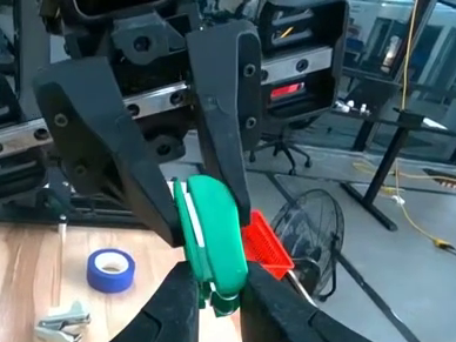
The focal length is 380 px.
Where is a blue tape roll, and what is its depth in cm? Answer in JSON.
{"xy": [109, 262], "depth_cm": 50.2}
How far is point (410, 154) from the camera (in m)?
4.87
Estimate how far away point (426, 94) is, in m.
4.61
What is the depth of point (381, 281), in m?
2.28
